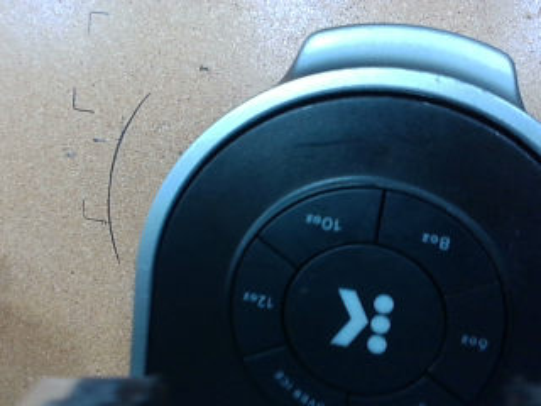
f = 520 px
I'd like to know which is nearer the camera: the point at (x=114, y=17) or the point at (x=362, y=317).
the point at (x=362, y=317)
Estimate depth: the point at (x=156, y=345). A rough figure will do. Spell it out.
five inches
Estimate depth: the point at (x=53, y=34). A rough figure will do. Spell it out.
eighteen inches
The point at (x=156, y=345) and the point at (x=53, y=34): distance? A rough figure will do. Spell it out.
fifteen inches
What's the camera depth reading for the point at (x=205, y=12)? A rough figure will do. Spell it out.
seventeen inches
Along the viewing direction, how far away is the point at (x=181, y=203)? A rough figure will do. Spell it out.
five inches
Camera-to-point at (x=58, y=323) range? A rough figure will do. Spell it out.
twenty inches
